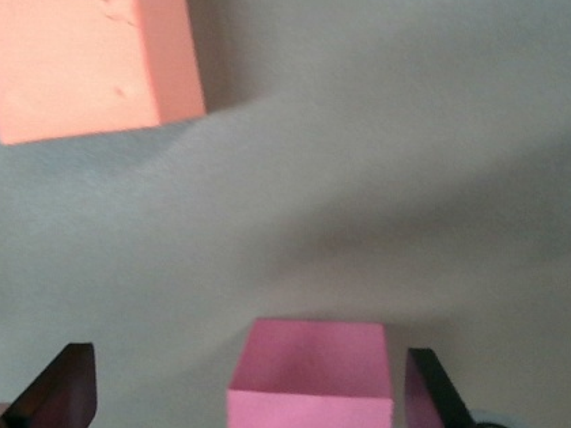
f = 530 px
Operator: How much is the distance from point (279, 78) to the rose-red block near (314, 402)?
A) 191 mm B) 130 mm
Robot: B) 130 mm
Operator: Need depth of the rose-red block near (314, 402) from the camera.
A) 345 mm B) 194 mm
Robot: B) 194 mm
Operator: distance camera point (279, 78)
A) 760 mm B) 121 mm C) 412 mm D) 223 mm
Robot: D) 223 mm
Operator: Between point (173, 427) and point (258, 118), which is further from where the shot was taken?
A) point (258, 118) B) point (173, 427)
Robot: B) point (173, 427)
Operator: What depth does the camera see point (351, 326) at?
A) 244 mm B) 401 mm
Robot: A) 244 mm
Operator: distance point (173, 427) and point (350, 315)
A) 110 mm B) 75 mm C) 159 mm
Robot: A) 110 mm
Operator: Estimate the camera's range to point (350, 315).
A) 247 mm B) 735 mm C) 143 mm D) 426 mm
Robot: A) 247 mm
